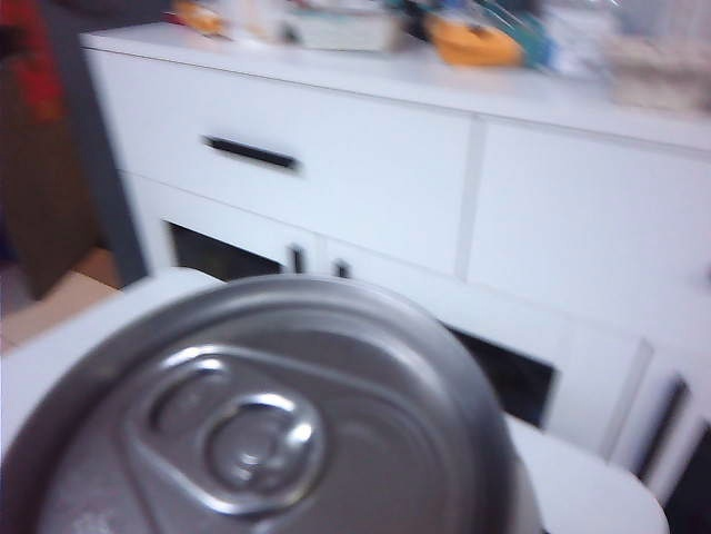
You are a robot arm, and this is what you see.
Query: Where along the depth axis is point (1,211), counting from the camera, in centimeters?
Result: The depth is 190.6 cm.
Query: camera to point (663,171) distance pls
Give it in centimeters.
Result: Roughly 43.1 cm.
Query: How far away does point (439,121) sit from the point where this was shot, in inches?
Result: It's about 20.3 in away.
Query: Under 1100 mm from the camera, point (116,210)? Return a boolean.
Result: false
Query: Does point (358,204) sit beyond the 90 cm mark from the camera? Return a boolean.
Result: false
